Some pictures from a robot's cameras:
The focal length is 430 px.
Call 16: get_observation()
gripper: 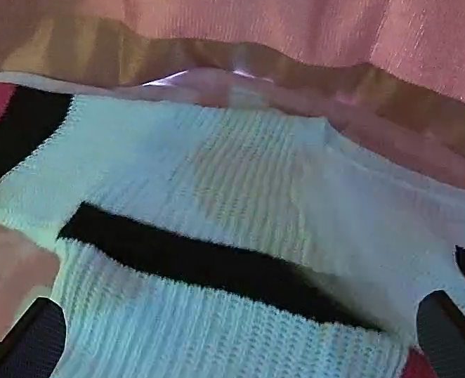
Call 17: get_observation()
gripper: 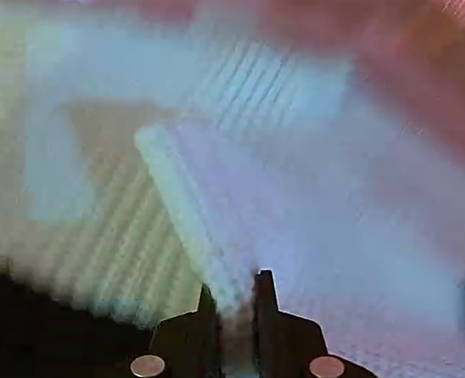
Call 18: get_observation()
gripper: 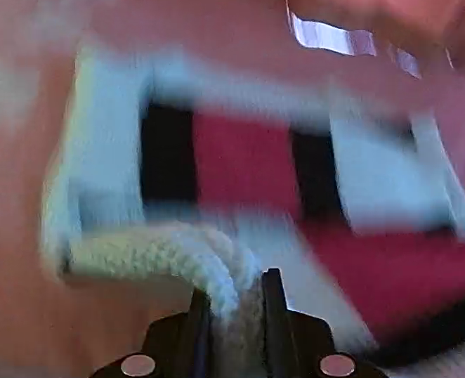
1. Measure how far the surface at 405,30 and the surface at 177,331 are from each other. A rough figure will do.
approx. 0.72 metres
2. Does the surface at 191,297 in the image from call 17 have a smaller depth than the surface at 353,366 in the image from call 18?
no
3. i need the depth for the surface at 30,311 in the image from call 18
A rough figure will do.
approx. 0.29 metres
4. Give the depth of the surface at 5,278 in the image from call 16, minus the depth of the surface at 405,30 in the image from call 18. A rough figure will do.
-0.44 metres
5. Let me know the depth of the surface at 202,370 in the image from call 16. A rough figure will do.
approx. 0.22 metres
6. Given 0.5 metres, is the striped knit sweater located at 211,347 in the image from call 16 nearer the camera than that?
yes
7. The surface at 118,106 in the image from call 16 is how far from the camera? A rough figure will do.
approx. 0.37 metres
